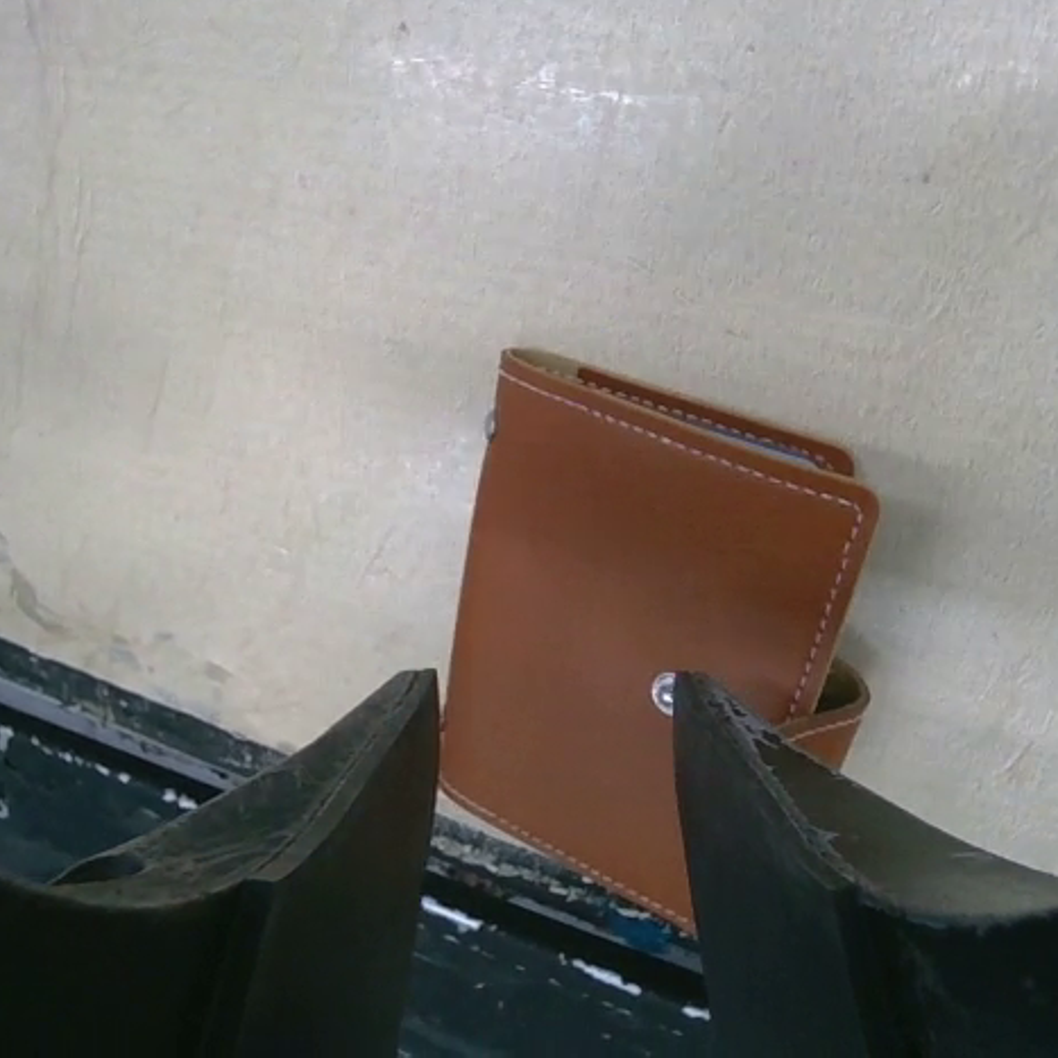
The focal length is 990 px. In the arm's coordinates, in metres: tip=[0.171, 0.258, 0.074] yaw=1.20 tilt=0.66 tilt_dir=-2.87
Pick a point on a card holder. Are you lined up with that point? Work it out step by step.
Card holder: at (676, 519)
Spot straight below the gripper: (659, 596)
Offset right in the image ≈ 0.003 m
Offset up in the image ≈ 0.016 m
Image right, in the arm's axes = (cos(yaw), sin(yaw)) = (cos(1.20), sin(1.20)) = (0.362, 0.932)
Image up, in the arm's axes = (-sin(yaw), cos(yaw)) = (-0.932, 0.362)
Move = offset right × image right + offset up × image up = 0.003 × (0.362, 0.932) + 0.016 × (-0.932, 0.362) = (-0.014, 0.009) m
New position = tip + move = (0.171, 0.258) + (-0.014, 0.009) = (0.157, 0.267) m
Distance to move = √((-0.014)² + 0.009²) = 0.017 m
Lined up (within 0.02 m)? 0.017 < 0.02, so yes
